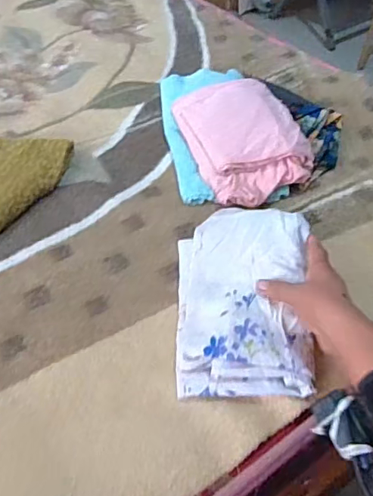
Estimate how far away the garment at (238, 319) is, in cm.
57.7
